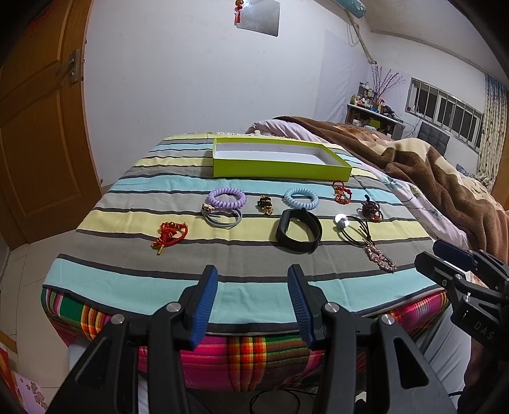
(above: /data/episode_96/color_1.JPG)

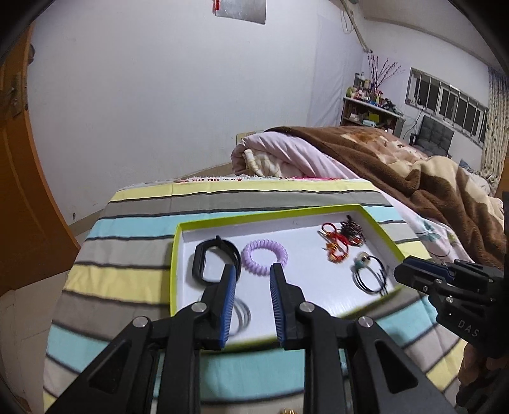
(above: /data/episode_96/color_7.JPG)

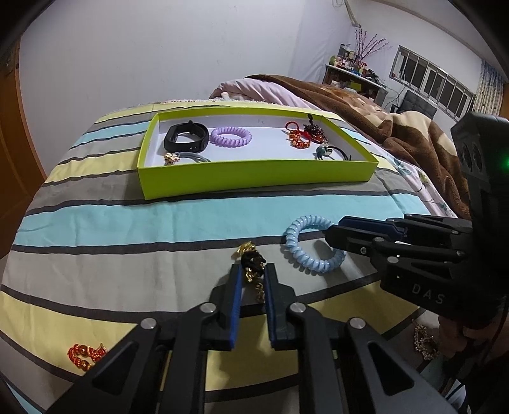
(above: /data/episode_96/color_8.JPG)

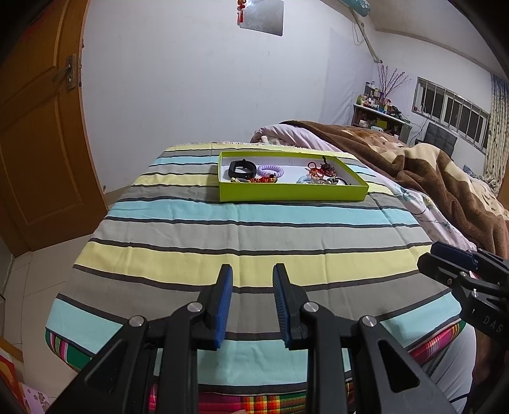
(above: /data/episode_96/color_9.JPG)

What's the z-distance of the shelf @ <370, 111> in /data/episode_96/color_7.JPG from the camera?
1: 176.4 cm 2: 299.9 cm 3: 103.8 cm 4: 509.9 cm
1

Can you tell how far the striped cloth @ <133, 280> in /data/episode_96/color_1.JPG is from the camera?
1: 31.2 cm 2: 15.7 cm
2

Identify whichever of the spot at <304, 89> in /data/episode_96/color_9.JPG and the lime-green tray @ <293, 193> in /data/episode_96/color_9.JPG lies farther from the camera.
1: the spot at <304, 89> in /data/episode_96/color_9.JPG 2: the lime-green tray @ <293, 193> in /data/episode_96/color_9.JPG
1

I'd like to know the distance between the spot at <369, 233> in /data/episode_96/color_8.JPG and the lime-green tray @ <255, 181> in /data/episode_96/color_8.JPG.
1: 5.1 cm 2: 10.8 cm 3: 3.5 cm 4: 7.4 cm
2

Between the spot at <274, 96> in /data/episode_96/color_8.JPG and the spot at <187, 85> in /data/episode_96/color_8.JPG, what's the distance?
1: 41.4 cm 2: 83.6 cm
2

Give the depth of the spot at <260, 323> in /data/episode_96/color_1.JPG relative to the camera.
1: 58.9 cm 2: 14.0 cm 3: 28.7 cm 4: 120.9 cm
2

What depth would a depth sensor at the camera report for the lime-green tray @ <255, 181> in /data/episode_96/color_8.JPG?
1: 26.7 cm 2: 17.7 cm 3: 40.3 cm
2

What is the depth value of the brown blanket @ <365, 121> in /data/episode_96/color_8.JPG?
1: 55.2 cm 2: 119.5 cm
1

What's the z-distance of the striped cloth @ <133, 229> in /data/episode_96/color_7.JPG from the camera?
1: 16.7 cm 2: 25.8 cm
2

